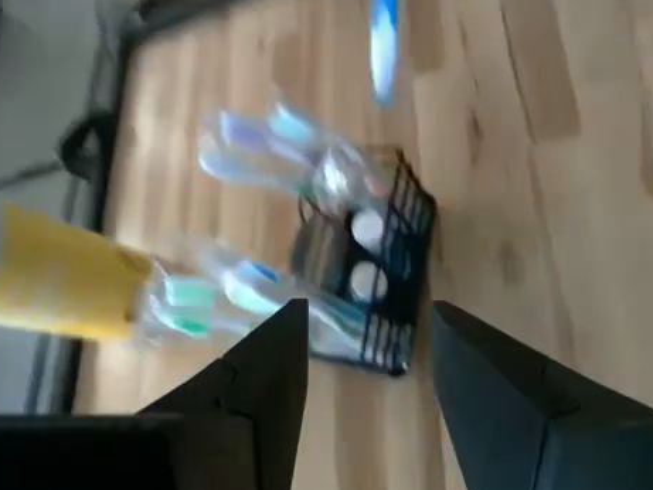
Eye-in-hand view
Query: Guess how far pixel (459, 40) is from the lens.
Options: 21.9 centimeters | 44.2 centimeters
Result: 44.2 centimeters
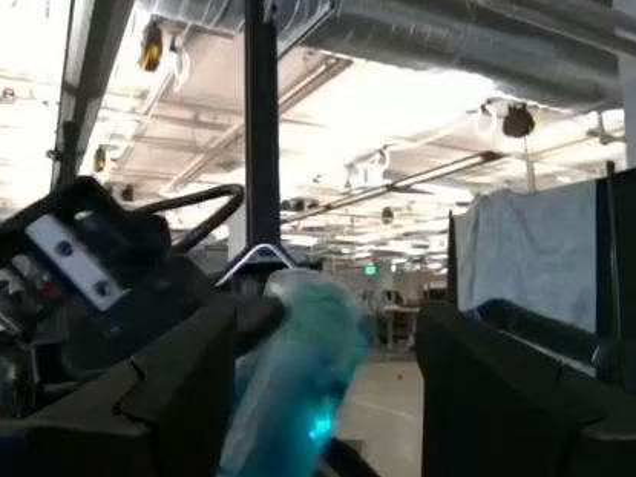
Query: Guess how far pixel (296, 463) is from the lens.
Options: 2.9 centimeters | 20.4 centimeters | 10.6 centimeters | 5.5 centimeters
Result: 10.6 centimeters
